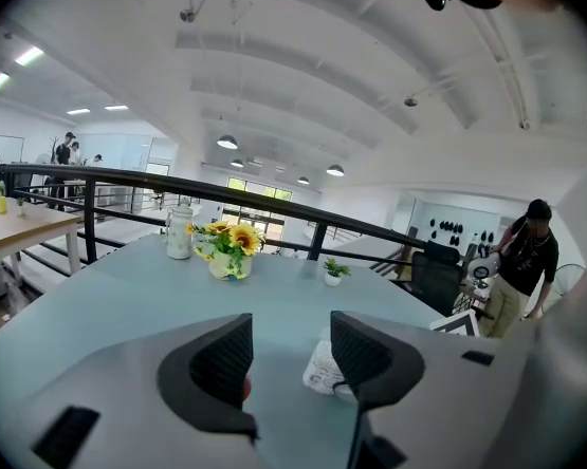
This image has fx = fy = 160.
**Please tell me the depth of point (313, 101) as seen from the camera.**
3.38 m

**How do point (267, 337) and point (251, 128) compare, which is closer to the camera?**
Point (267, 337)

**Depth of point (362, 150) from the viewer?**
4.90 m

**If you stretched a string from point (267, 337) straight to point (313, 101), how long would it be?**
4.77 m

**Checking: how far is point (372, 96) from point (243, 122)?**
3.73 m

